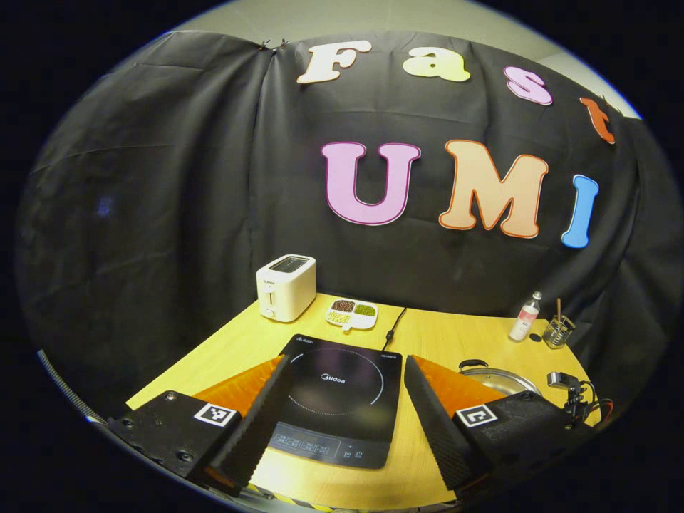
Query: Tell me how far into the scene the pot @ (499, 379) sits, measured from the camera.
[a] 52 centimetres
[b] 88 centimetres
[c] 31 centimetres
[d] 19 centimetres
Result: c
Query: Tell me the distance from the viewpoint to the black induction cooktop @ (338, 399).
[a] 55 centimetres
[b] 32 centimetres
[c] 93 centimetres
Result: b
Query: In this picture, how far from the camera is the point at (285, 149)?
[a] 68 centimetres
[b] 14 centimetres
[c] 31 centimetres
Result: a
